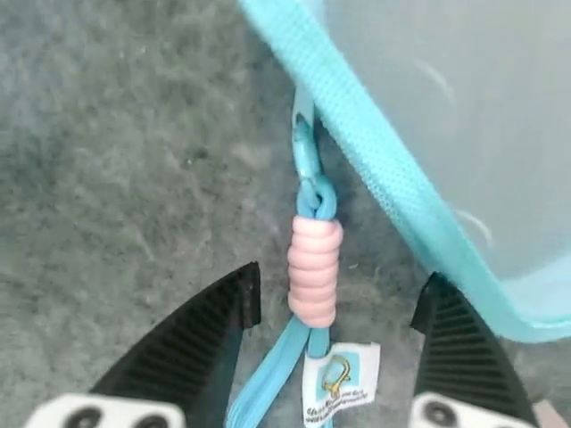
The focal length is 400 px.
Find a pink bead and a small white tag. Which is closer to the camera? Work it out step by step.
Pink bead: pixel (314, 270), depth ≈ 12.1 cm
Small white tag: pixel (338, 379), depth ≈ 14.9 cm
Compare the depths: 12.1 < 14.9
Answer: pink bead
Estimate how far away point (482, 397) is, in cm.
8.0
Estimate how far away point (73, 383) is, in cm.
14.8
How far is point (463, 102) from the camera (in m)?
0.111
